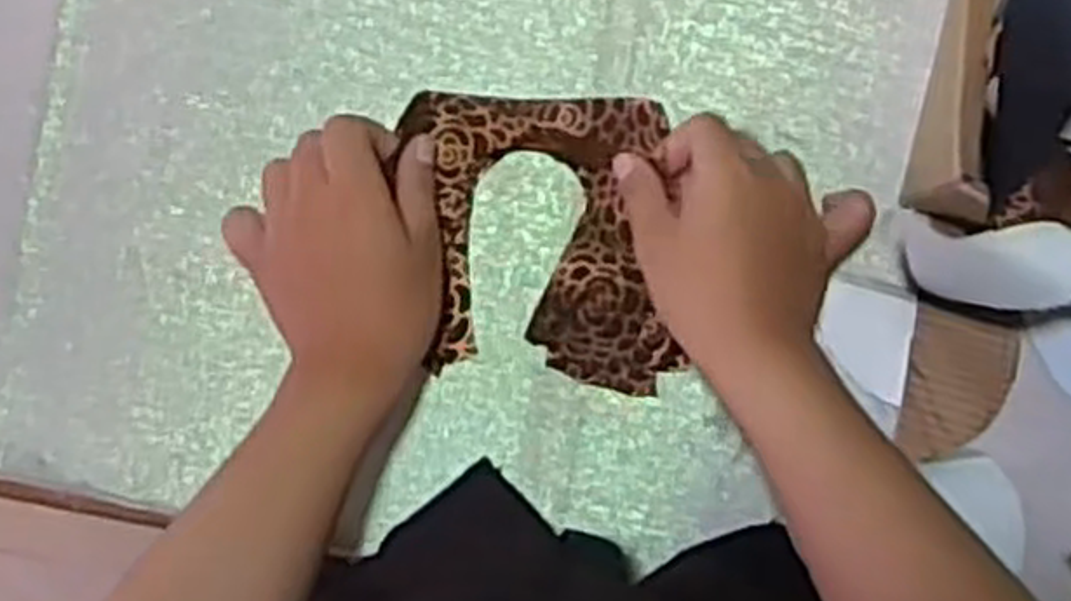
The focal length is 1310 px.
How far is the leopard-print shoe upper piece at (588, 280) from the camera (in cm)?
59.9
